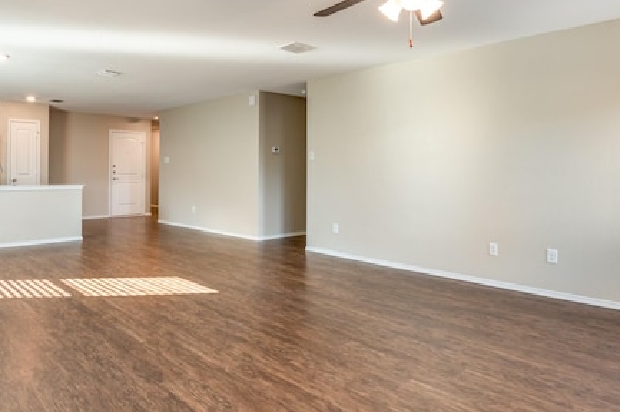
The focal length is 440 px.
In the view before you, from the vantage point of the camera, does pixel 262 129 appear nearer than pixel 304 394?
No

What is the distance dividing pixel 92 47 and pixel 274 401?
3.97 meters

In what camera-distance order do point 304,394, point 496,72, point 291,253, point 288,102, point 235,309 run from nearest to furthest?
point 304,394 < point 235,309 < point 496,72 < point 291,253 < point 288,102

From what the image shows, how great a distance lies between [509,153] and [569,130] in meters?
0.54

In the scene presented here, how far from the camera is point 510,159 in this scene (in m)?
4.54

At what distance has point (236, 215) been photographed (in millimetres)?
7482

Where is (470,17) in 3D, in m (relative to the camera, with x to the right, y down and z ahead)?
(1.31, -1.56, 3.75)

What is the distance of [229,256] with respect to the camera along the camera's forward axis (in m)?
5.79

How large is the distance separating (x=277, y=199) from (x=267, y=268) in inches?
92.9

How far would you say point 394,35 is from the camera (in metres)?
4.18

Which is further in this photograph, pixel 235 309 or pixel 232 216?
pixel 232 216

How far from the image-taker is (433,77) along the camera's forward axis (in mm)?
5021

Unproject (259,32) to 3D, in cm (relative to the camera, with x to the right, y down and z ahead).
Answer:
(-47, -160, 399)

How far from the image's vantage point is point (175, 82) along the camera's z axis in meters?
6.14

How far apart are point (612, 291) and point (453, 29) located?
2652 millimetres

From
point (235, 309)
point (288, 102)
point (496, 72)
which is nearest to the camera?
point (235, 309)

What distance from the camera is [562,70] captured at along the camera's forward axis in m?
4.21

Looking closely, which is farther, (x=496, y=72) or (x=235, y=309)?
(x=496, y=72)

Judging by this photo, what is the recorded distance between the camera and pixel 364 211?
5.69 metres

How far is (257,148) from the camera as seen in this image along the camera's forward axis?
7010 mm

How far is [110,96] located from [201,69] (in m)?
2.77

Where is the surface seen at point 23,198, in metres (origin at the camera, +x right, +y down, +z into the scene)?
(-4.22, -0.12, 6.15)

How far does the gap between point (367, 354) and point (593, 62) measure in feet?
10.7
